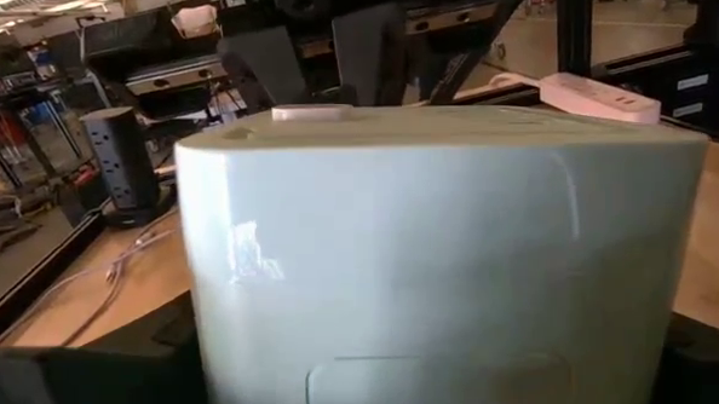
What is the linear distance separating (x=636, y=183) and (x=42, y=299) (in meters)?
0.531

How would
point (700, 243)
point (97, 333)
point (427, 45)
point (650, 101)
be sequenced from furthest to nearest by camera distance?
point (650, 101), point (97, 333), point (700, 243), point (427, 45)

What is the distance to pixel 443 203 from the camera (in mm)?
42

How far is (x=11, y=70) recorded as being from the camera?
320.1 centimetres

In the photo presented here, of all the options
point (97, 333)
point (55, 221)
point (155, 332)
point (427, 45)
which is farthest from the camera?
point (55, 221)

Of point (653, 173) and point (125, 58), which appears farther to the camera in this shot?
point (125, 58)

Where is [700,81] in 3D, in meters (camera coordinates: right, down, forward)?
(0.495, -0.175, 0.567)

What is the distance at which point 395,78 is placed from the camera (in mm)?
152

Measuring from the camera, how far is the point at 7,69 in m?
3.189

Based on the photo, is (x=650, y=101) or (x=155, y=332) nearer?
(x=155, y=332)

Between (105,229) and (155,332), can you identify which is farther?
(105,229)

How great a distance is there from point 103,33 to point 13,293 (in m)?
0.401

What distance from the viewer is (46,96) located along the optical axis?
333.3cm

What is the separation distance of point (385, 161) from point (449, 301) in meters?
0.018

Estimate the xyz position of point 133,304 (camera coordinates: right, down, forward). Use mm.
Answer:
(-212, 96, 365)

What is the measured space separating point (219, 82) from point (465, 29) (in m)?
0.112

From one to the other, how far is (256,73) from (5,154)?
13.864 feet

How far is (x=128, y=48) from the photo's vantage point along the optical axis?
149 millimetres

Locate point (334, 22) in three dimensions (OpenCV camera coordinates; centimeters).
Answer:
(-0.9, -6.7, 14.6)

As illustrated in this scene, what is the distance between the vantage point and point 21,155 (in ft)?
10.715

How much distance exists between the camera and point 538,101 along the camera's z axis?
1.872 feet

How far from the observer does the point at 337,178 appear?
1.63 inches

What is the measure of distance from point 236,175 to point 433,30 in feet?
0.505
